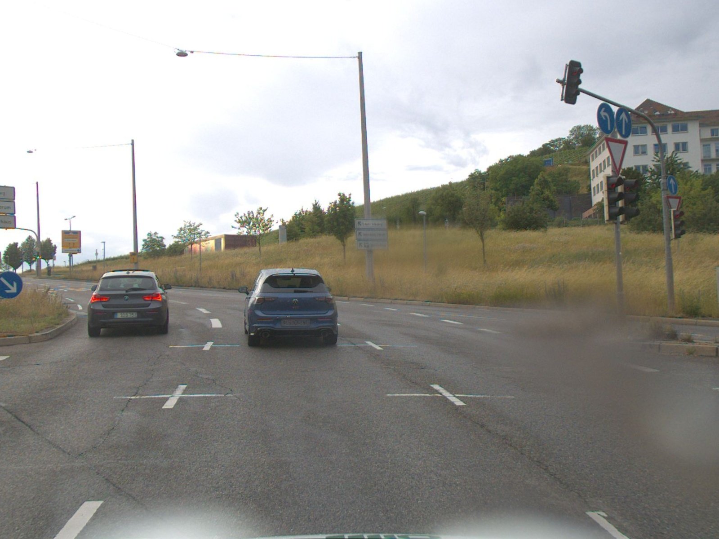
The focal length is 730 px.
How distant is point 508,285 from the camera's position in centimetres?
2942

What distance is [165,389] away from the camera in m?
9.42

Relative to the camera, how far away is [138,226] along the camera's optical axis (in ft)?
208

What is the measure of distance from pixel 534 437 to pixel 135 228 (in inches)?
2389

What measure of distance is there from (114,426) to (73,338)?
33.0 ft

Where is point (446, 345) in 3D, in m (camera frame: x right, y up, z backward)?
(1.71, -1.41, -14.24)

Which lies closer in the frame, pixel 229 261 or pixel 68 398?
pixel 68 398

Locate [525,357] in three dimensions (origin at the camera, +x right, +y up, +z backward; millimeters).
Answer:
(2799, -1418, -12347)

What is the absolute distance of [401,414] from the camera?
7.63 m

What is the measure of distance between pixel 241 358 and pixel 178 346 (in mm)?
2613

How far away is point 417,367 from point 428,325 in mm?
7985

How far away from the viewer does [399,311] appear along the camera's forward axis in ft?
82.8

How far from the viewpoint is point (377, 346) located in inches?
554

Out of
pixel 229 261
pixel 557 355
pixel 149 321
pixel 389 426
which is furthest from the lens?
pixel 229 261

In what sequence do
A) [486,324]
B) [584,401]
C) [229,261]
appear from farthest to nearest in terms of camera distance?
[229,261] → [486,324] → [584,401]

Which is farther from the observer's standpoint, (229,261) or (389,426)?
(229,261)

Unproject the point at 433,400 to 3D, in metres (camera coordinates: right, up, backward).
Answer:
(0.85, -1.44, -8.37)

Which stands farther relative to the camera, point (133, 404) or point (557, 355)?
point (557, 355)

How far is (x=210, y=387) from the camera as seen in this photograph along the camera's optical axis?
9.52 m

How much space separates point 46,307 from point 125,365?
1152 centimetres

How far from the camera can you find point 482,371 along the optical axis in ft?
34.4

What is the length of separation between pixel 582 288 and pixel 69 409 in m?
20.3

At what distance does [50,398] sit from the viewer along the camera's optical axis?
28.7ft
